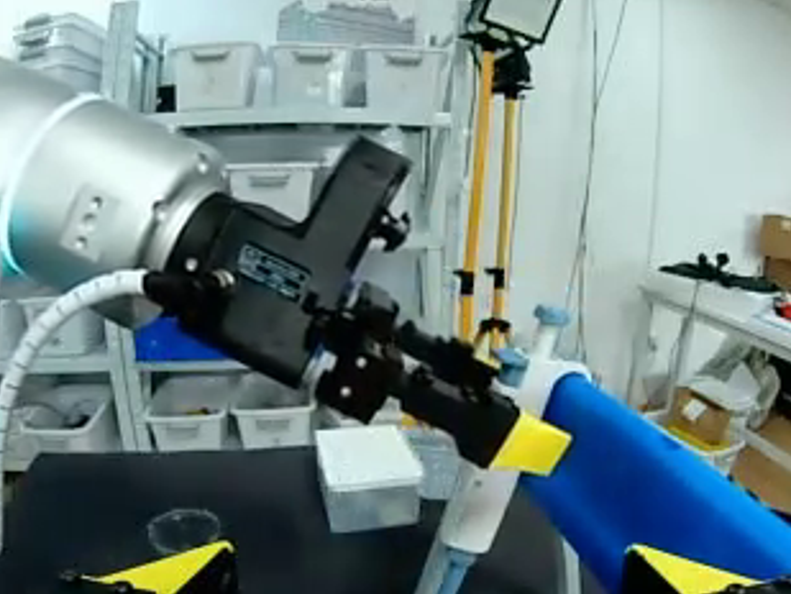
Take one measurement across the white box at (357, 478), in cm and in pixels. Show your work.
Real size ~ 10.6 cm
Opposite edges: (321, 482), (421, 473)
Size in the image = sqrt((421 - 321)**2 + (482 - 473)**2) = 100 px
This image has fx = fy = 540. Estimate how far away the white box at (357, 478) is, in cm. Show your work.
Depth = focal length * real size / size in the image = 540 * 10.6 / 100 = 57.2 cm
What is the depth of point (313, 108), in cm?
159.4
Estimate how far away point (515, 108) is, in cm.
192.2
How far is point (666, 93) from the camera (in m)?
2.431
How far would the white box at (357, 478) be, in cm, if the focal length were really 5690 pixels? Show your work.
Depth = focal length * real size / size in the image = 5690 * 10.6 / 100 = 603.1 cm
